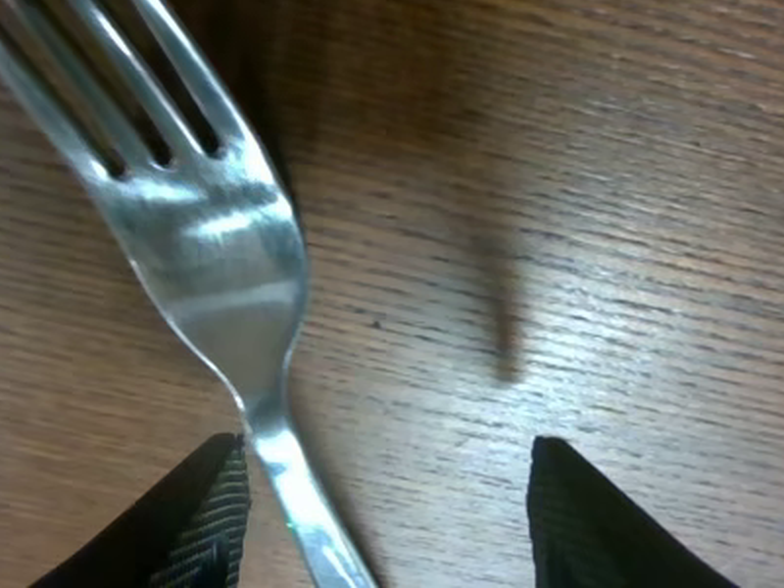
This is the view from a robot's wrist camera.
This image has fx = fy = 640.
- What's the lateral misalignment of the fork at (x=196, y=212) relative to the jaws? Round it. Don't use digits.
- left by one inch
